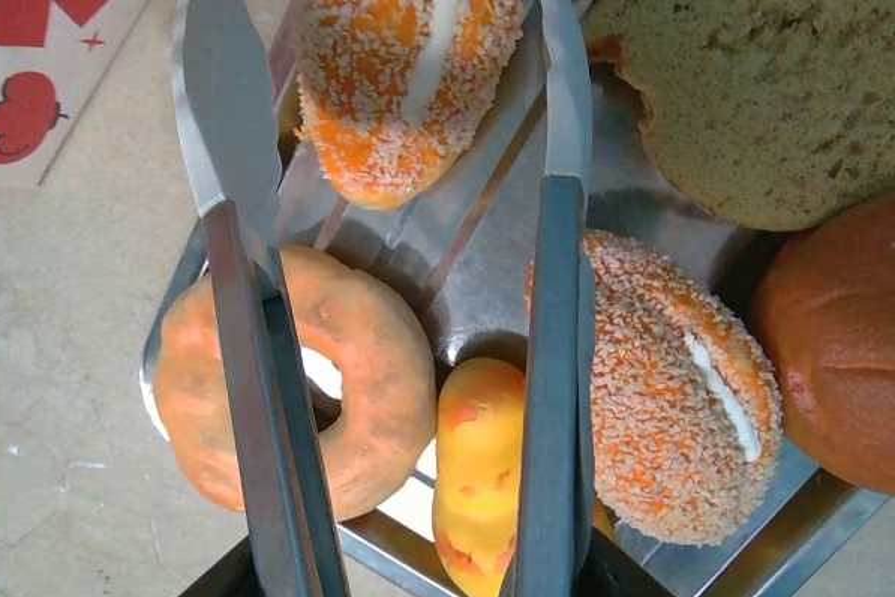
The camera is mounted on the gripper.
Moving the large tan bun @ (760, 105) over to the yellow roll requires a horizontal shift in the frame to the left.
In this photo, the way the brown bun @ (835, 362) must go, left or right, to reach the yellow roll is left.
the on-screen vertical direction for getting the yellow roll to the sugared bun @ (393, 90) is up
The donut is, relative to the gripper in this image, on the left.
